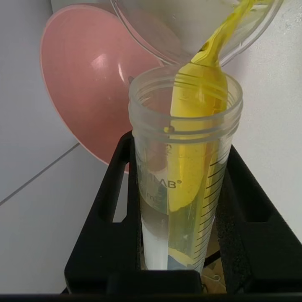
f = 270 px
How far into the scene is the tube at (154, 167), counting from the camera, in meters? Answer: 0.092
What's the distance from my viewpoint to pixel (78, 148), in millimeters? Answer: 449
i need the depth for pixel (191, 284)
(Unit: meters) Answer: 0.060
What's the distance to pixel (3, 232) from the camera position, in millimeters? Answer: 379
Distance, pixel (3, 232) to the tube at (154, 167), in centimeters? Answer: 37.1
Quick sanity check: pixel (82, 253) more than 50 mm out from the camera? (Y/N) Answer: Y
